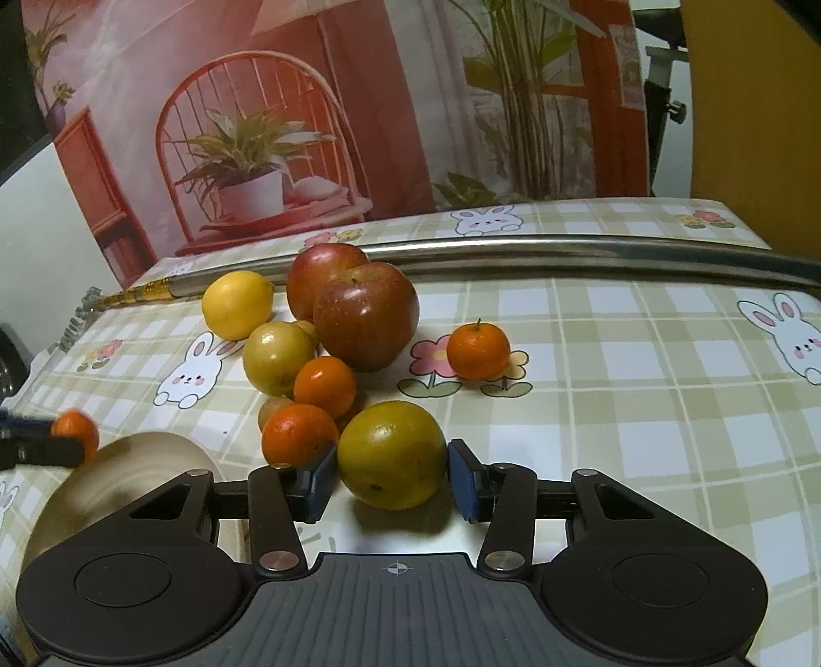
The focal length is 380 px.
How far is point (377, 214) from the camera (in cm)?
66.0
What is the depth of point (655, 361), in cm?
18.6
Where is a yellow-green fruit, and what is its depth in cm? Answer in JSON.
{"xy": [277, 348], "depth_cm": 21.8}
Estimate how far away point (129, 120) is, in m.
0.53
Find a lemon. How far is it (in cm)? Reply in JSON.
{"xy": [237, 299], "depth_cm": 28.3}
